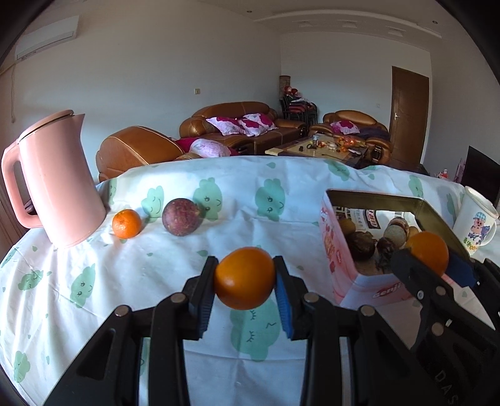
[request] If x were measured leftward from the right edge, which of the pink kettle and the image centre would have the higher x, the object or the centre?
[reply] the object
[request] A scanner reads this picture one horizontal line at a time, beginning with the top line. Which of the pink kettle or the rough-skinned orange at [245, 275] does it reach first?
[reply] the pink kettle
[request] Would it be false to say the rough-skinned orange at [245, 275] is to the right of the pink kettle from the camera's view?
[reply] no
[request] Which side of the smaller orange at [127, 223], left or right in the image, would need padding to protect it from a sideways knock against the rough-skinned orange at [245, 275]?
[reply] right
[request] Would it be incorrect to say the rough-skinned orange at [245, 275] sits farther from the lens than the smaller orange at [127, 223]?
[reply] yes
